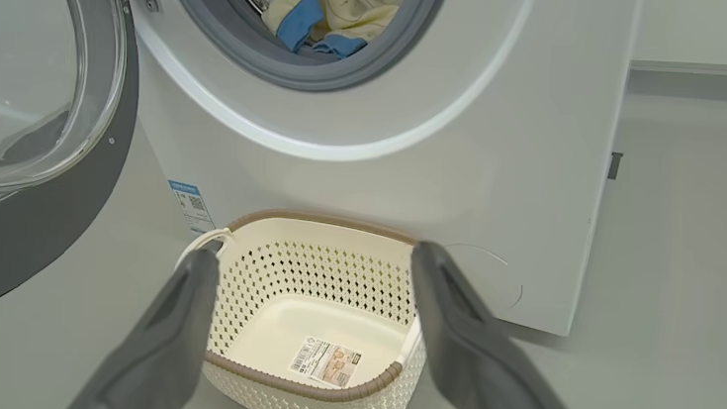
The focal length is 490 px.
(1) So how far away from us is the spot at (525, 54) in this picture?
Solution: Measured from the camera, the spot at (525, 54) is 41.6 cm away.
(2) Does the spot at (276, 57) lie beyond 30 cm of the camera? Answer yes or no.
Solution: Yes
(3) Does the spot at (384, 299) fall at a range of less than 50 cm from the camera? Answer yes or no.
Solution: No
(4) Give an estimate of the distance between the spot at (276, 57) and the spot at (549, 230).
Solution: The direct distance between the spot at (276, 57) and the spot at (549, 230) works out to 35.3 cm.
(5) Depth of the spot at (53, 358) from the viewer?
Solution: The z-distance from the camera to the spot at (53, 358) is 68.4 cm.
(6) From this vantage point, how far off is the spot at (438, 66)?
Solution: Relative to the camera, the spot at (438, 66) sits at a depth of 47.5 cm.
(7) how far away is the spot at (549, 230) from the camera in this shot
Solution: The camera sees the spot at (549, 230) at a depth of 50.9 cm.
